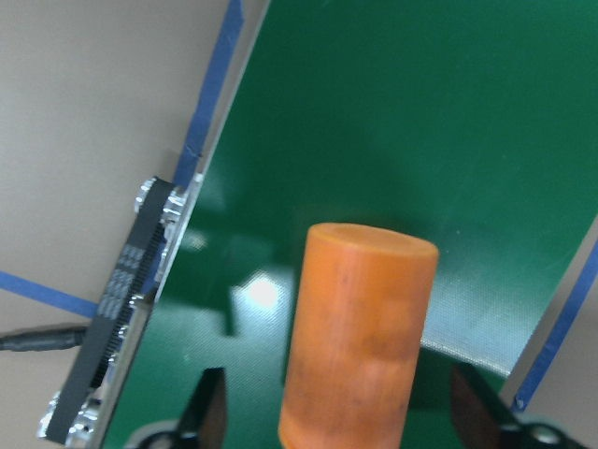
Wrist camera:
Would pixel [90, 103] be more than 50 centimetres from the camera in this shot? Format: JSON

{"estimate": false}

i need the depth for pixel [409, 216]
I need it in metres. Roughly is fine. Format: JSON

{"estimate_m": 0.17}

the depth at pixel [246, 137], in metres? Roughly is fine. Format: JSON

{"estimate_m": 0.16}

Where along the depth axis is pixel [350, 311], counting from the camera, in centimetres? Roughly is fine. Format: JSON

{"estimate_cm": 14}

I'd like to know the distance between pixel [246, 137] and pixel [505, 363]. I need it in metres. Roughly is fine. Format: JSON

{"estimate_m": 0.14}

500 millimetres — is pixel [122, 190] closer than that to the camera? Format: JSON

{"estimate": true}

